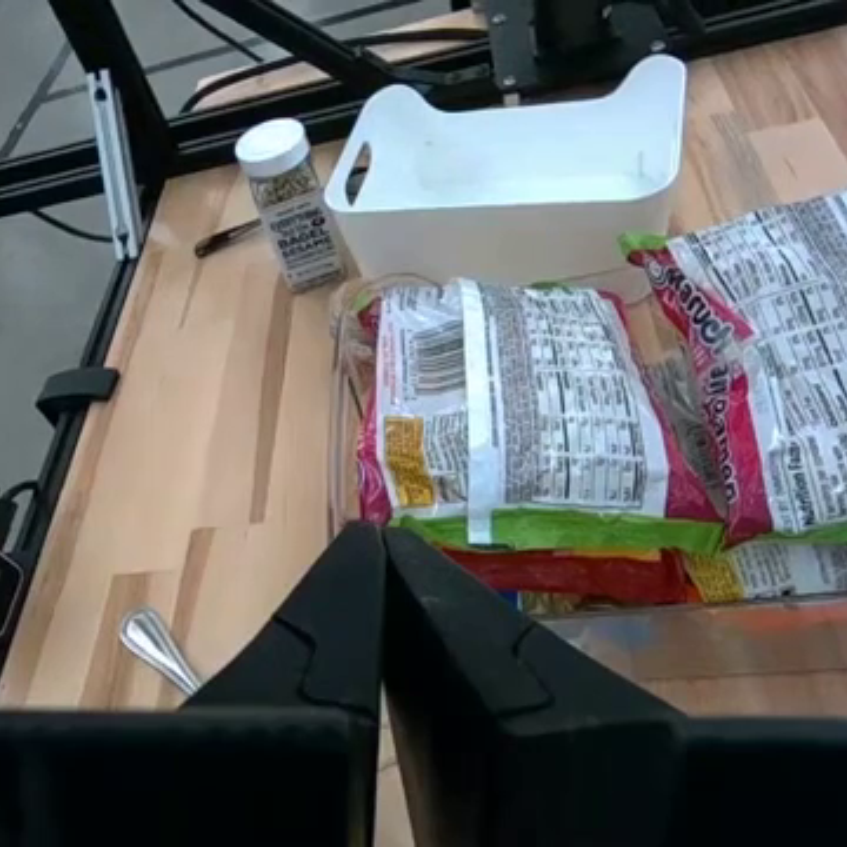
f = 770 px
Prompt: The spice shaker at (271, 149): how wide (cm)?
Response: ~4.0 centimetres

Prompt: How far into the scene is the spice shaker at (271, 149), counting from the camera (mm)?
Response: ~459 millimetres

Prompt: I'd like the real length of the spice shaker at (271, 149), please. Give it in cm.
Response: ~11.0 centimetres

